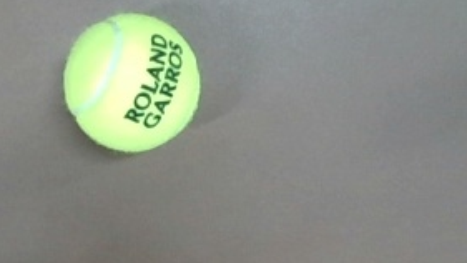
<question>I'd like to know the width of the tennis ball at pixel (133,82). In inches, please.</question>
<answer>I'd say 2.6 in.</answer>
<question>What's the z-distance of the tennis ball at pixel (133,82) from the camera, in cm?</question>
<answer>Roughly 29.8 cm.</answer>
